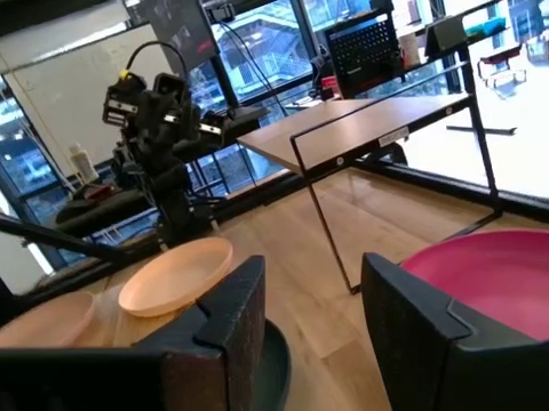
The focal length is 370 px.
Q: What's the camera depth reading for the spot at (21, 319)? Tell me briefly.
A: Somewhere near 2.0ft.
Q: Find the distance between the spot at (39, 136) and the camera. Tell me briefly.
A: That's 9.9ft.
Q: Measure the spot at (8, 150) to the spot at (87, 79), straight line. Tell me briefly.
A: I get 3.6ft.
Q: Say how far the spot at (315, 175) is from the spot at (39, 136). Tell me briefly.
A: Roughly 10.9ft.
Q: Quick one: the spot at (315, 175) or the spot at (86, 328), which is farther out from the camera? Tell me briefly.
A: The spot at (86, 328) is deeper.
